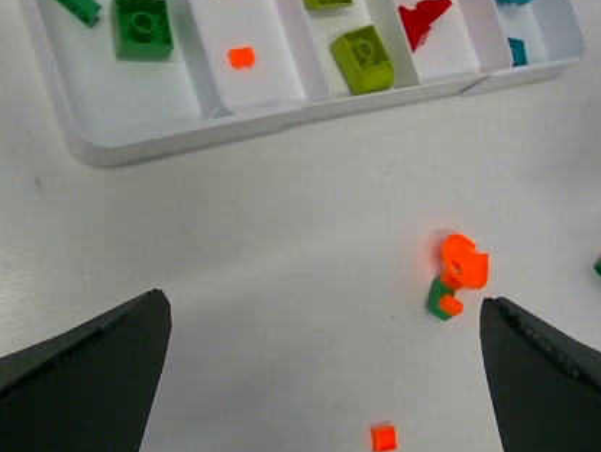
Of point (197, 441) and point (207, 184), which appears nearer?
point (197, 441)

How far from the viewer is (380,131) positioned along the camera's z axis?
44.3 centimetres

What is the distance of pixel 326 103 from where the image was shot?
1.250 ft

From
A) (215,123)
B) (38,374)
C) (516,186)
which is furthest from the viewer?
(516,186)

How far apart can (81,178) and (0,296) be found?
7.9cm

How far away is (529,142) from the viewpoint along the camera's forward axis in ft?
1.680

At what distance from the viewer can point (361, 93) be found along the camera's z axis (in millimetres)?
421

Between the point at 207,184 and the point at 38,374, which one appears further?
the point at 207,184

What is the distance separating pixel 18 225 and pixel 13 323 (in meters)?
0.054

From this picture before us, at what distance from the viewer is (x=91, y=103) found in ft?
1.160

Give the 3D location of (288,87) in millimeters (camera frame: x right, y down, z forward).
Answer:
(-8, -99, 411)

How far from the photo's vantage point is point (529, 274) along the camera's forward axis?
484 millimetres

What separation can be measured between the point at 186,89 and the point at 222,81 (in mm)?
26

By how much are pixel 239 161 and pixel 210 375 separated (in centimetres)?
14.2

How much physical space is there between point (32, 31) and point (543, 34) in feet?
1.465

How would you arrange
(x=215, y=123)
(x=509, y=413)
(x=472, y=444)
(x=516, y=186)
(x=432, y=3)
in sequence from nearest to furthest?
1. (x=509, y=413)
2. (x=215, y=123)
3. (x=472, y=444)
4. (x=432, y=3)
5. (x=516, y=186)

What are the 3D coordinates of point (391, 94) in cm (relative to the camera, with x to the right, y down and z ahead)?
(6.7, -9.6, 41.4)

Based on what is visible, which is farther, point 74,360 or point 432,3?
point 432,3

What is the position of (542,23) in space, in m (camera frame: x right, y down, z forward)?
(0.236, -0.198, 0.538)

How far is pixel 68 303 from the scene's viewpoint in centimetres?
33.1

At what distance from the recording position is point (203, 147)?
1.246ft

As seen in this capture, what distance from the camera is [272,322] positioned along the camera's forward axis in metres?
0.379
